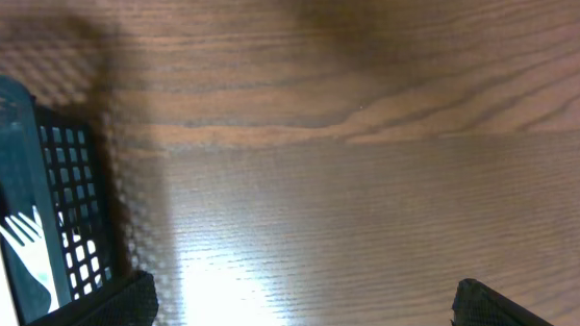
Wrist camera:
1. How far to the side of the end effector does the white fork seen at [3, 319] lie?
225 mm left
2. Along the gripper frame's vertical axis, how far is the white fork seen at [3, 319] from where the gripper points?
130 mm down
